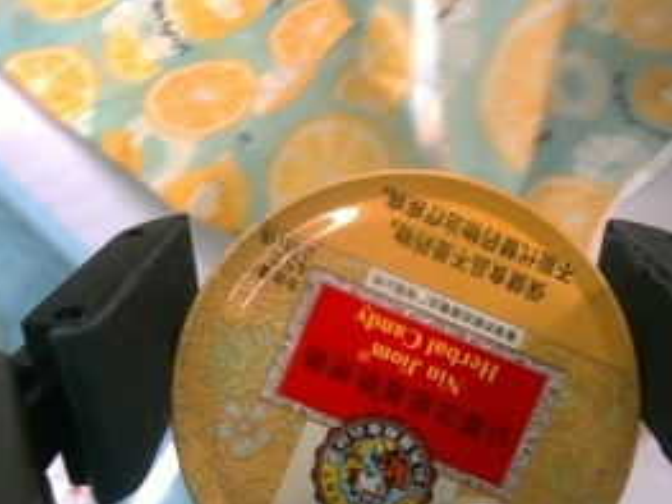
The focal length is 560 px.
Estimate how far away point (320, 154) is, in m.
0.210
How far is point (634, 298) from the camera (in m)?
0.082
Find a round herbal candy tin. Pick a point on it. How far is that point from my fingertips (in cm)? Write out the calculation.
Where the fingertips would meet: pixel (382, 280), depth ≈ 10.8 cm
Round herbal candy tin: pixel (407, 387), depth ≈ 7.4 cm
Ahead = object depth − fingertip depth = 7.4 − 10.8 = -3.4 cm
Right of the fingertips ≈ 0.2 cm
Down from the fingertips ≈ 1.6 cm
Straight-line distance = √(ahead² + right² + down²) = √((-3.4)² + 0.2² + 1.6²) = 3.8 cm
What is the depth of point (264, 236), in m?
0.076
